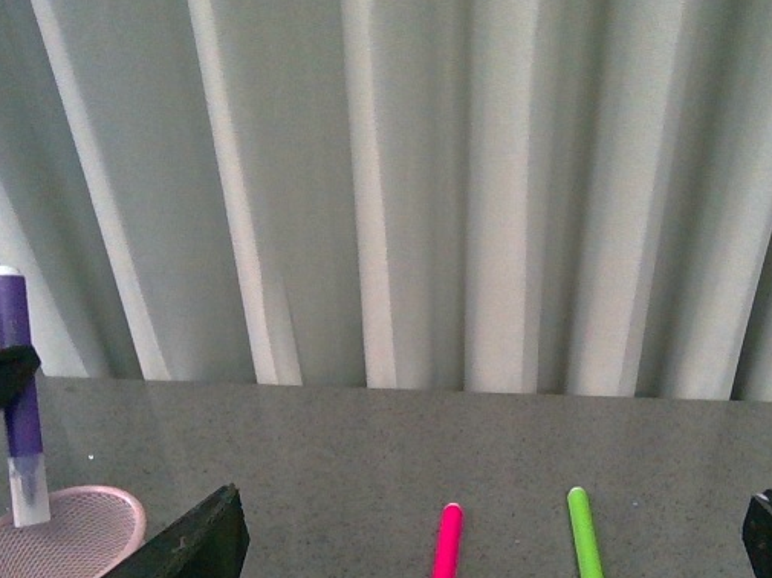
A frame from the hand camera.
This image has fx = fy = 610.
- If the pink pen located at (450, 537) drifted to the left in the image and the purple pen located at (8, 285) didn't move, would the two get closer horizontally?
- yes
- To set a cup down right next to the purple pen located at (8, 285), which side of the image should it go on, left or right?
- left
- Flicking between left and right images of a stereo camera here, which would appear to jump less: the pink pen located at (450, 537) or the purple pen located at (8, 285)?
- the pink pen
